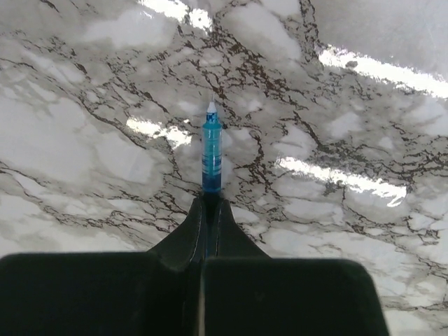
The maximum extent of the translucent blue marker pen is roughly 1.8 inches.
